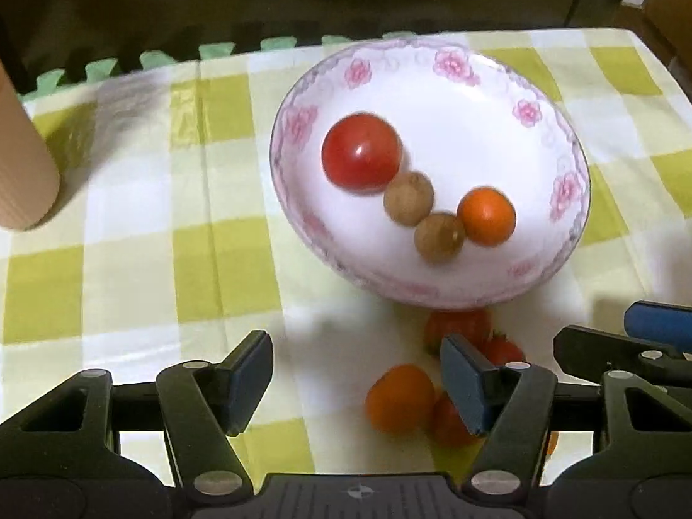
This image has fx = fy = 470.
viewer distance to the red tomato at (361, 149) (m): 0.24
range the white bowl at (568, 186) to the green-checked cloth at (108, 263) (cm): 27
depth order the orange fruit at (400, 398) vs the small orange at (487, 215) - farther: small orange
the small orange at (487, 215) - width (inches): 1
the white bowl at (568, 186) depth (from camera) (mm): 254
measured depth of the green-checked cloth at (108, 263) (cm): 24
